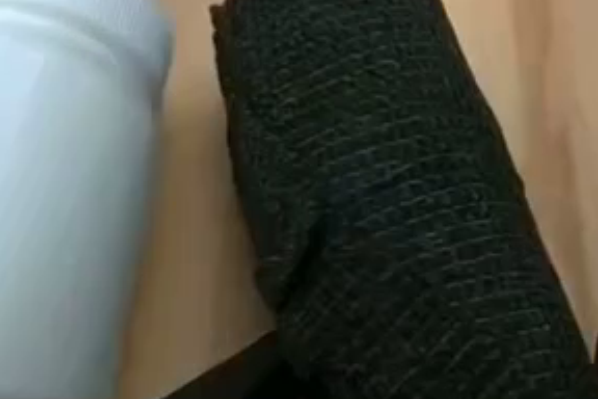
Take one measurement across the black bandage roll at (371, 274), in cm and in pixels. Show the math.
True size ≈ 3.7 cm
Edge pixels: (273, 309), (532, 217)
Apparent size = √((532 - 273)² + (309 - 217)²) = 275 px
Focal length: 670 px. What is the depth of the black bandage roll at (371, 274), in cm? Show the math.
Depth = focal length · true size / apparent size = 670 · 3.7 / 275 = 9.0 cm
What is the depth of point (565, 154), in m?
0.14
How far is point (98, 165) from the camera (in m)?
0.09
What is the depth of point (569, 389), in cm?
8.2
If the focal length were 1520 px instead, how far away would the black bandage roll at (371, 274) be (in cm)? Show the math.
Depth = focal length · true size / apparent size = 1520 · 3.7 / 275 = 20.5 cm
